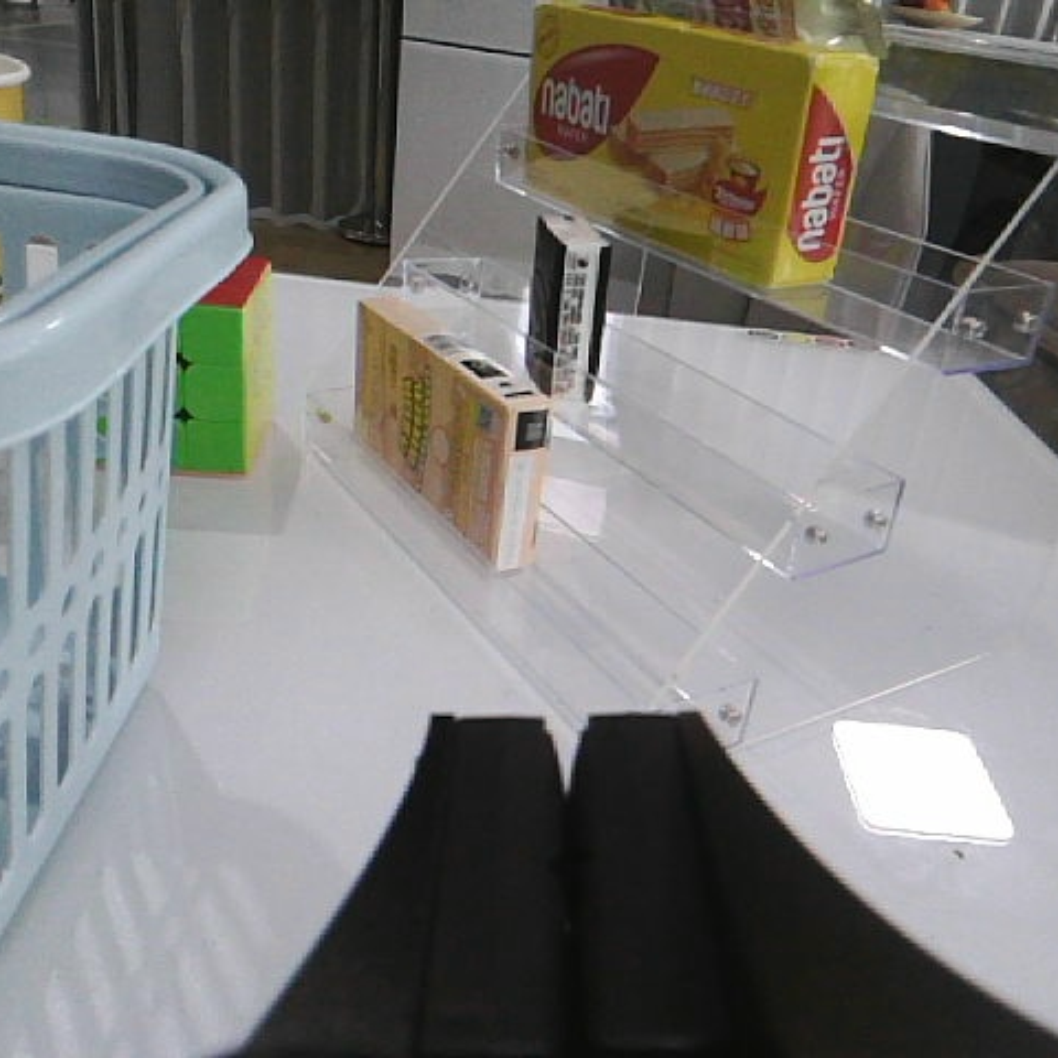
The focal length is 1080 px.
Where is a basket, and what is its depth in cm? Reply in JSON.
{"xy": [12, 428], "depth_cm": 19.7}
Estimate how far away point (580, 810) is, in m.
0.097
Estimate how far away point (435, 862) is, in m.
0.088
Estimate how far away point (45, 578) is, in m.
0.269
